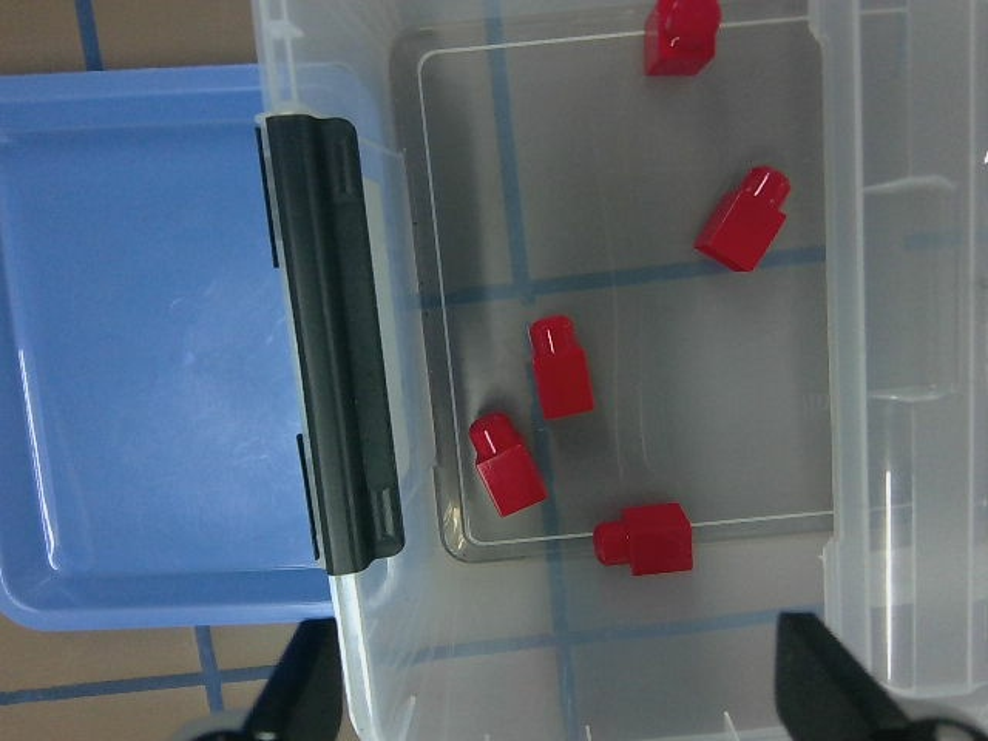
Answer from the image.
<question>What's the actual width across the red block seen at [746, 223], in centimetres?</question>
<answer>I'd put it at 3.7 centimetres.</answer>
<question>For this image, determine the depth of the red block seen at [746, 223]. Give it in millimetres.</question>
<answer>Depth: 400 millimetres.</answer>
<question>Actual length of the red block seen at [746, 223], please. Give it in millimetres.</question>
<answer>I'd put the red block seen at [746, 223] at 59 millimetres.</answer>
